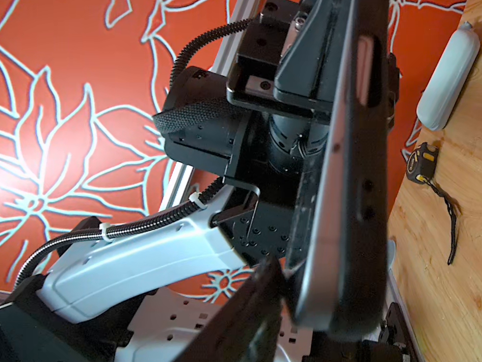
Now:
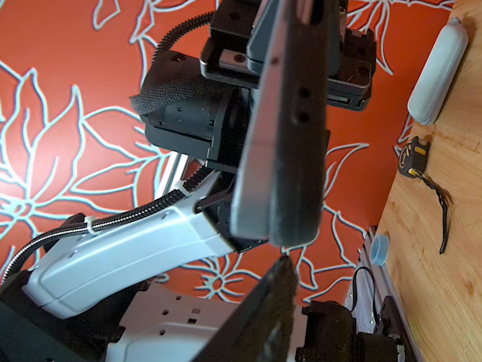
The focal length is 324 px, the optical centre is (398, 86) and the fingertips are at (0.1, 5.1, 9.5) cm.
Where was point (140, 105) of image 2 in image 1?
[163, 125]
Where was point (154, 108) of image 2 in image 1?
[177, 128]
